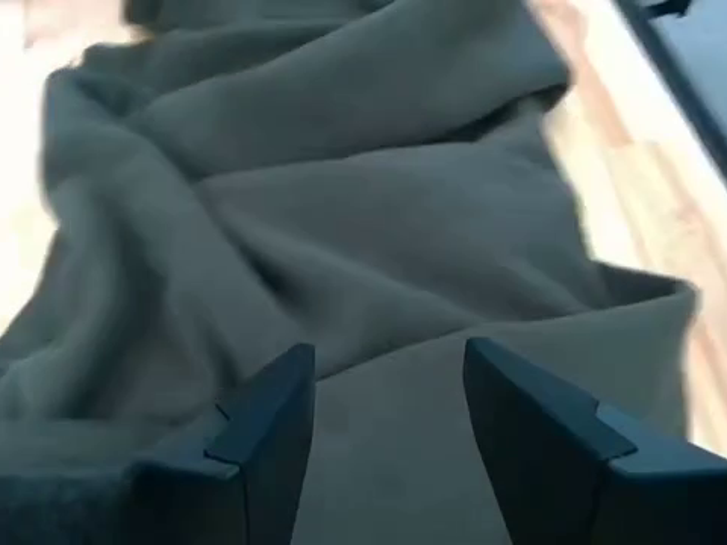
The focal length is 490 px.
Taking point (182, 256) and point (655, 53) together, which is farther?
point (655, 53)

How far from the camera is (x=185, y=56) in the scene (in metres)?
0.34

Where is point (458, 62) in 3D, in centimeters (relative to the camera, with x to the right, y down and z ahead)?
(5.5, -12.4, 29.0)

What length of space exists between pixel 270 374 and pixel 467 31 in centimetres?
27.2

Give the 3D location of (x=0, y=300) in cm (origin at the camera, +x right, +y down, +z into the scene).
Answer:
(-23.1, 1.8, 30.3)

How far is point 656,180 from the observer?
311 mm

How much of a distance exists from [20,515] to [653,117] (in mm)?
389

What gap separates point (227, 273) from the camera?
0.22m

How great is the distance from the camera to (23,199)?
1.108 ft

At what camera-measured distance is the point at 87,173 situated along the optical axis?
24.3 cm

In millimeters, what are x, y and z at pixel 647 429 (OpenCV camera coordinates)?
(38, 21, 66)

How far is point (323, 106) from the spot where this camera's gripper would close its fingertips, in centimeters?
20.5

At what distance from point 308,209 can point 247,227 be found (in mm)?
31

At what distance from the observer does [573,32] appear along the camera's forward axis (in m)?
0.37

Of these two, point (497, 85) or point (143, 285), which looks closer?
point (143, 285)

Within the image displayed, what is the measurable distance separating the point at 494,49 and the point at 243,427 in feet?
0.97

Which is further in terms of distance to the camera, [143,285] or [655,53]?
[655,53]

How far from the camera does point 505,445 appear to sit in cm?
8.5

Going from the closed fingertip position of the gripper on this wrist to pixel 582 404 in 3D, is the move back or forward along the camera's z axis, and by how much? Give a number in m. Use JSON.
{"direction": "back", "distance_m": 0.036}

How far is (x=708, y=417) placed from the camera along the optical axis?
0.25 metres

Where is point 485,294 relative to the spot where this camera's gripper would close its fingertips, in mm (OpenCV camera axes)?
(49, -10, 119)

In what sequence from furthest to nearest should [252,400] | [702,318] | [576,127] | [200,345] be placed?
[576,127]
[702,318]
[200,345]
[252,400]

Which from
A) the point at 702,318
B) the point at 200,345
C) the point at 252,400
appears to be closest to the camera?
the point at 252,400

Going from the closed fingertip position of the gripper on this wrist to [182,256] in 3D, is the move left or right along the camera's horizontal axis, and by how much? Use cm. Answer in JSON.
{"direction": "left", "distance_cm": 9.2}

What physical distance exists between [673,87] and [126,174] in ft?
1.17

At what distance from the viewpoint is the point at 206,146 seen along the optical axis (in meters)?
0.27

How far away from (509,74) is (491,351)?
24.8cm
